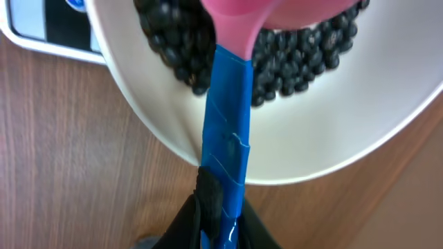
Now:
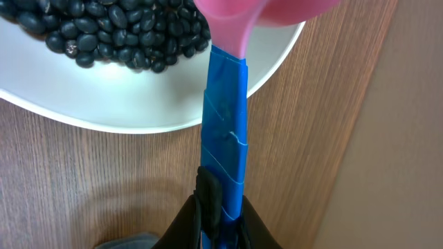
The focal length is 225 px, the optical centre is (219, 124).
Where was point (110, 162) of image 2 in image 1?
[173, 168]
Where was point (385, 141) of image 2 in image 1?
[438, 193]
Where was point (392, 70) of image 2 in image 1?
out of view
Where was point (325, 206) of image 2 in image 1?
[351, 238]
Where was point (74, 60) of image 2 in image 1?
[189, 88]
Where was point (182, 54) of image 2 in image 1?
[279, 91]
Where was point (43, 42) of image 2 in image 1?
[171, 71]
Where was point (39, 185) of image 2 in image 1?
[108, 178]
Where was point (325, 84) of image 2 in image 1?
hidden
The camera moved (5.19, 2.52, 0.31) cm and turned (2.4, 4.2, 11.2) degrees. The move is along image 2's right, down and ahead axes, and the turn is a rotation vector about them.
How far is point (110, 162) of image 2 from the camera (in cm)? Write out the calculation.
Same point in image 1: (173, 168)
Lens distortion: small
With the camera's turn undone = (173, 168) rotated by (-2.4, -4.2, -11.2) degrees = (166, 189)
Parallax in x = 166 - 110 = 56 px
Pixels from centre = 166 - 219 = -53 px
Depth = (focal length × move right - pixels from centre × move ahead) / parallax = (225 × 5.19 - (-53) × 0.31) / 56 = (1167.75 - (-16.43)) / 56 = 1184.18 / 56 = 21.1 cm
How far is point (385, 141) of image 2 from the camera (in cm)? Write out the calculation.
Same point in image 1: (438, 193)
Lens distortion: small
With the camera's turn undone = (438, 193) rotated by (-2.4, -4.2, -11.2) degrees = (419, 158)
Parallax in x = 419 - 385 = 34 px
Pixels from centre = 419 - 219 = 200 px
Depth = (focal length × move right - pixels from centre × move ahead) / parallax = (225 × 5.19 - 200 × 0.31) / 34 = (1167.75 - 62) / 34 = 1105.75 / 34 = 32.5 cm
